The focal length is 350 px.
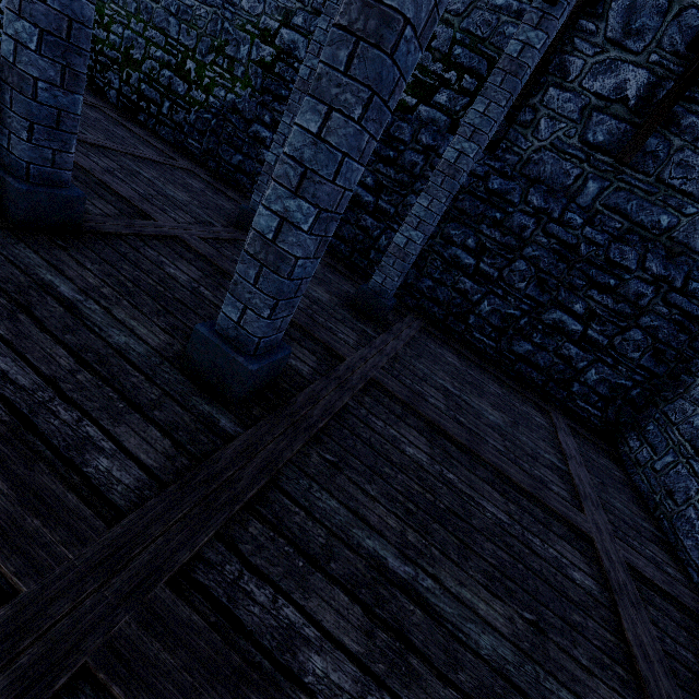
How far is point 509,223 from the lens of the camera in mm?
6285

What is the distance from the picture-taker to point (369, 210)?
7156mm

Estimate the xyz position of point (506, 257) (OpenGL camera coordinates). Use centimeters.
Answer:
(289, 170, -645)

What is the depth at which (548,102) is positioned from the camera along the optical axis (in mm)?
5953

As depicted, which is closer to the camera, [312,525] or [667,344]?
[312,525]

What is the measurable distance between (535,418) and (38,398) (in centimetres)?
592

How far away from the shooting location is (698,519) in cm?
413

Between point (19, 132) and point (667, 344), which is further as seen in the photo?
point (667, 344)

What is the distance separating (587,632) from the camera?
240 cm

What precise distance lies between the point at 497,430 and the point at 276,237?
12.1 feet

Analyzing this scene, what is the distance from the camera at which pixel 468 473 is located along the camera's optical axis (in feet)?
10.8

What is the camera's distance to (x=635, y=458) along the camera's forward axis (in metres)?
5.68

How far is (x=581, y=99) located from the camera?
5789 millimetres

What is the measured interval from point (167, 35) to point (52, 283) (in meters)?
9.38

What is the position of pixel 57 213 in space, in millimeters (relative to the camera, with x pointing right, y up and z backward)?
(-2578, 1200, -3084)

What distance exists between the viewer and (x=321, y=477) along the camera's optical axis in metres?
2.36

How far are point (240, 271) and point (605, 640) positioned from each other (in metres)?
3.53

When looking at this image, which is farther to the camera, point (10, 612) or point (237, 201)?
point (237, 201)

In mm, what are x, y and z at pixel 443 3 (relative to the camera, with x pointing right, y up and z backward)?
(469, 1715, -1734)

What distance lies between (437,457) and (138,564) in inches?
97.5

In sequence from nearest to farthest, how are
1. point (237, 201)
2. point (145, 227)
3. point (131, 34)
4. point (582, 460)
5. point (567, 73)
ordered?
point (145, 227) < point (582, 460) < point (567, 73) < point (237, 201) < point (131, 34)

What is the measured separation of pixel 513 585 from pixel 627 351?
5.40 metres

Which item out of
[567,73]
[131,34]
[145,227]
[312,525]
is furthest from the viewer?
[131,34]
